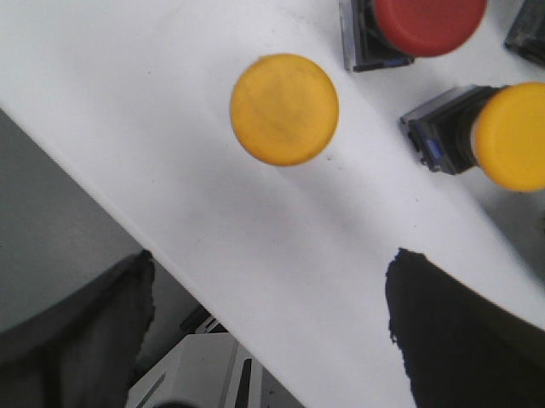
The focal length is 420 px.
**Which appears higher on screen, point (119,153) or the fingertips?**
point (119,153)

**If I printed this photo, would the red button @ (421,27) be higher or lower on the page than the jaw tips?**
higher

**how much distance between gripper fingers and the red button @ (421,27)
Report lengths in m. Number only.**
0.102

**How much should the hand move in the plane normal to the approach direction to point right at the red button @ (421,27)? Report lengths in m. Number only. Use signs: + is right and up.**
0.050, 0.072

